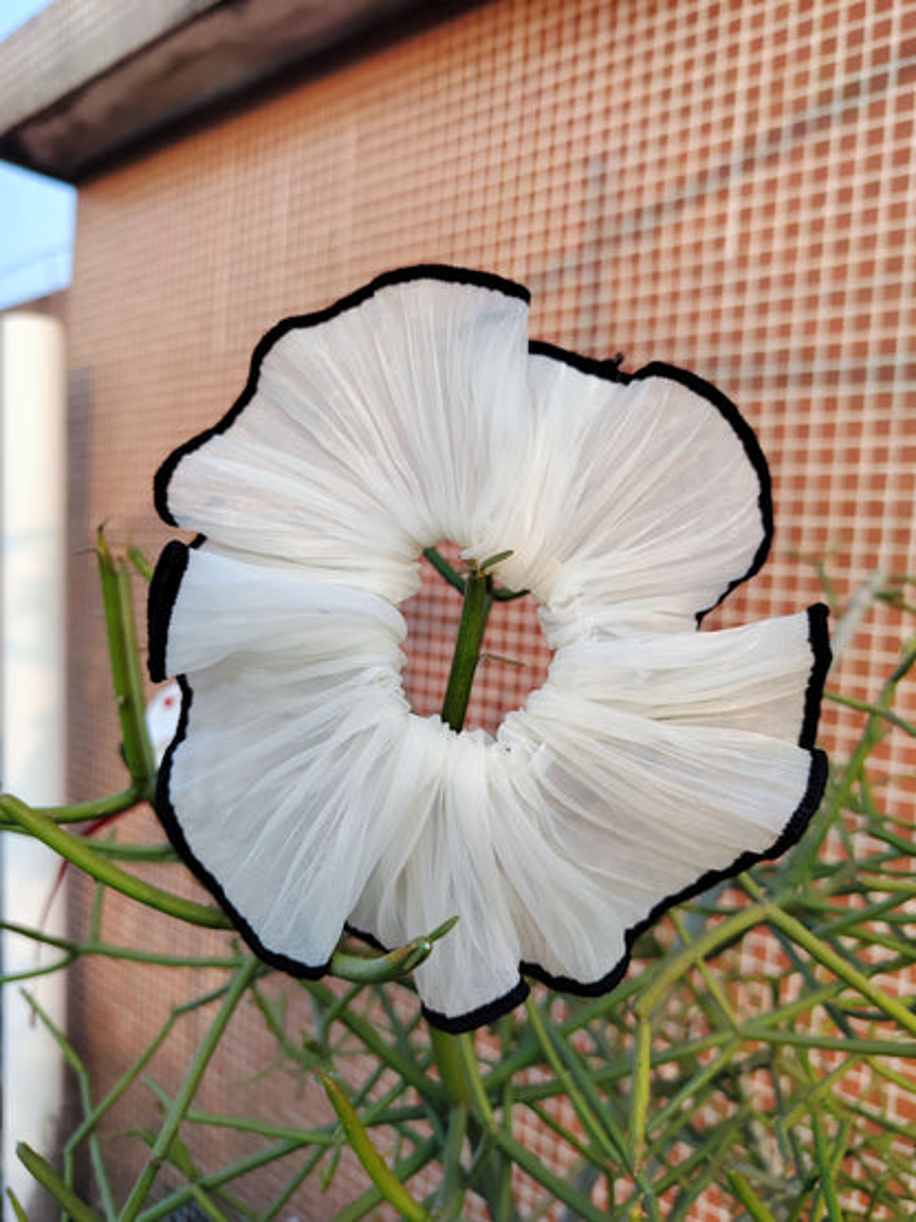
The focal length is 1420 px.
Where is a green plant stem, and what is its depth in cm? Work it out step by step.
Position in the image: (126, 668)
Edge pixels: (102, 527), (148, 800)
Apparent size = √((148 − 102)² + (800 − 527)²) = 277 px
Physical size ≈ 6.2 cm
Distance from the camera = focal length × physical size / apparent size = 1420 × 6.2 / 277 = 31.8 cm
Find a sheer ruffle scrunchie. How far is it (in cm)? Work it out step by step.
Position in the image: (329, 644)
Edge pixels: (355, 293), (586, 987)
Apparent size = √((586 − 355)² + (987 − 293)²) = 731 px
Physical size ≈ 14.8 cm
Distance from the camera = focal length × physical size / apparent size = 1420 × 14.8 / 731 = 28.7 cm
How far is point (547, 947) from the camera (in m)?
0.292
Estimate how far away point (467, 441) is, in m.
0.292
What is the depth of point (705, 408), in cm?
29.2
